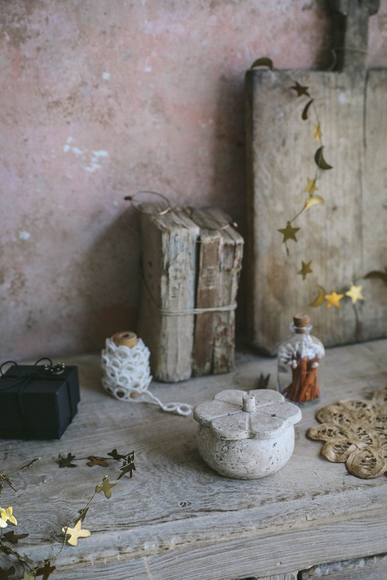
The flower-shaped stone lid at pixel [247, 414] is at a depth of 81.0 cm.
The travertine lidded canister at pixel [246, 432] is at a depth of 78.5 cm.
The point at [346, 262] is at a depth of 105.2 cm.
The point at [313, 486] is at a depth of 79.2 cm.
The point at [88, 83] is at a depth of 96.0 cm.
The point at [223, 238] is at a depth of 93.7 cm.
